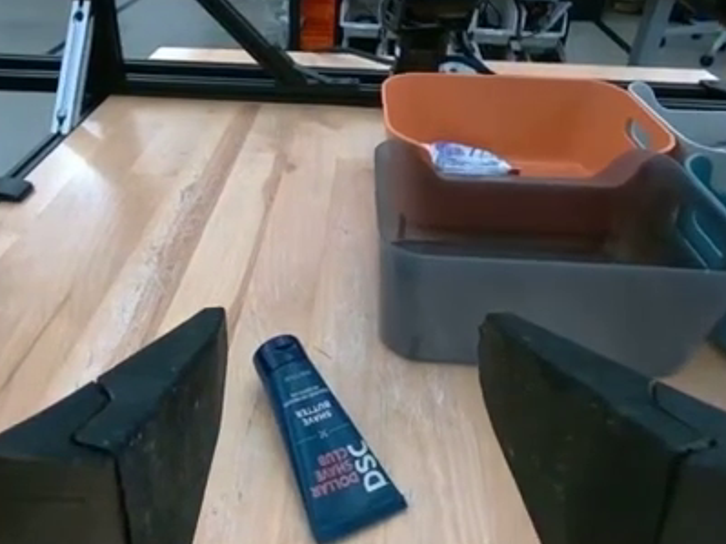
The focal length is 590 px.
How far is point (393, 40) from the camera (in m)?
0.629
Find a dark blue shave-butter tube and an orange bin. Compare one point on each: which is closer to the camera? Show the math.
Dark blue shave-butter tube: at (352, 497), depth ≈ 26.6 cm
Orange bin: at (557, 126), depth ≈ 52.4 cm
Depths: 26.6 < 52.4
Closer to the camera: dark blue shave-butter tube
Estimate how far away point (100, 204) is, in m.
0.491
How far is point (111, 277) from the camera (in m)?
0.410
